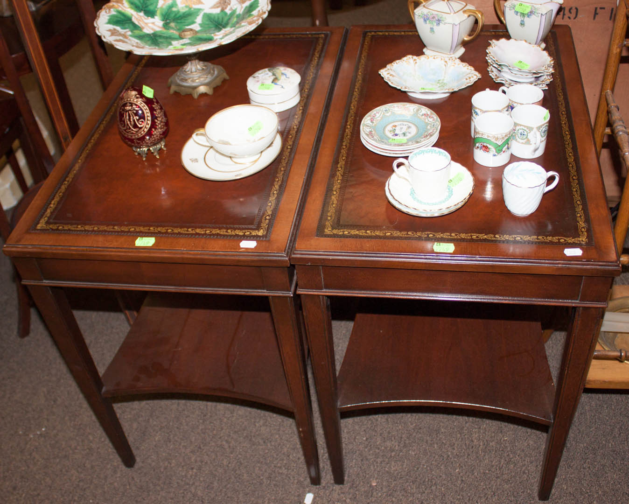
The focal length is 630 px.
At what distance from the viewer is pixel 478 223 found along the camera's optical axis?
3.52 ft

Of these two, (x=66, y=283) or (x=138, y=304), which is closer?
(x=66, y=283)

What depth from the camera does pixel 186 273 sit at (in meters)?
1.13

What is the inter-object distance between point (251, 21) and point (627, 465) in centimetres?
139

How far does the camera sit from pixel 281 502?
60.2 inches

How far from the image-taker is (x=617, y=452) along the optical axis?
1.54 m

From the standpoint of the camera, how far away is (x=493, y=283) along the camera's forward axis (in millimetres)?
1049

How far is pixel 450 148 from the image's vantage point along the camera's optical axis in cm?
125

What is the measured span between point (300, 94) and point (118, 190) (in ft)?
1.53

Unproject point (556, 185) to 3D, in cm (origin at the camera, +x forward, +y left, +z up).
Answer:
(112, -43, 12)

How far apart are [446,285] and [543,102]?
20.7 inches

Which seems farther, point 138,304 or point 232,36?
point 138,304

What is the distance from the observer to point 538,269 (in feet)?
3.26

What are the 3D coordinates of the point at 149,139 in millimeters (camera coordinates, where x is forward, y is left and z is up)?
(1282, 337, 229)

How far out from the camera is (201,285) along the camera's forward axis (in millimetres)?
1150

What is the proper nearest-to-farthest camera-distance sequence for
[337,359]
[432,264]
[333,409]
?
1. [432,264]
2. [333,409]
3. [337,359]

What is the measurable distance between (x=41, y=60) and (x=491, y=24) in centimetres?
111

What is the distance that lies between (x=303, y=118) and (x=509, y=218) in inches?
20.0

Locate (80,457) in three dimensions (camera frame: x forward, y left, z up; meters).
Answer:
(1.67, 0.62, -0.55)

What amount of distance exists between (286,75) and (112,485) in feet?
3.64

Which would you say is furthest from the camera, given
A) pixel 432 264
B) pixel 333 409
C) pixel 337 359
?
pixel 337 359

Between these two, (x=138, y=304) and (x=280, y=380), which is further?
(x=138, y=304)

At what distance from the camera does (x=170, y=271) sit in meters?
1.14
